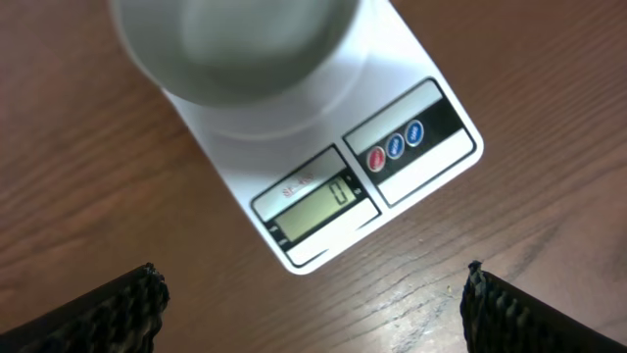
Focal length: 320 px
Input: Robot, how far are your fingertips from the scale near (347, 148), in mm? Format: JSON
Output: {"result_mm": 119}
